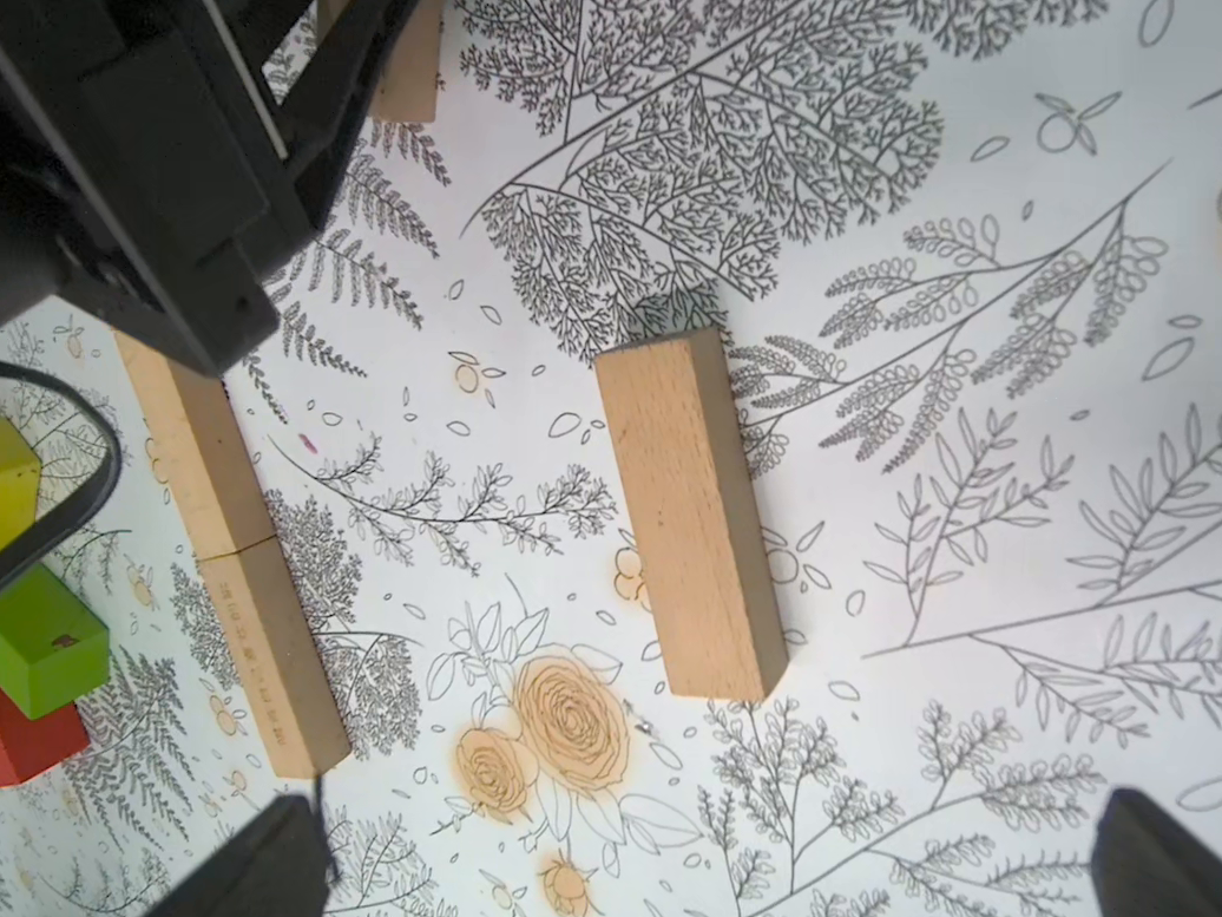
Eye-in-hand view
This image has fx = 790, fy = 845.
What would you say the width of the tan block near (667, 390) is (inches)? 1.1 inches.
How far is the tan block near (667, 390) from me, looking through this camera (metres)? 0.164 metres.
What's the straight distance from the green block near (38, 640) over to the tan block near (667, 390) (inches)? 12.9 inches.
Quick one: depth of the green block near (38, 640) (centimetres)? 32.7 centimetres.
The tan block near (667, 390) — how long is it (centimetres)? 7.5 centimetres.
